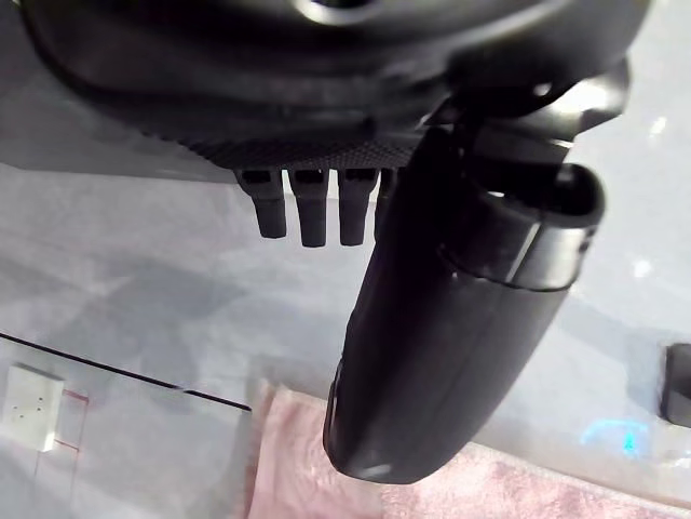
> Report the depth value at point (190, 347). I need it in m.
0.381 meters or so.
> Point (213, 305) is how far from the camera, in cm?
About 38.1 centimeters from the camera.
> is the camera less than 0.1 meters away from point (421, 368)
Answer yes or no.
Yes.
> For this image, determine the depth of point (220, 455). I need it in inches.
Somewhere near 13.9 inches.
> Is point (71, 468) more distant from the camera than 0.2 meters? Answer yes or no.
Yes.
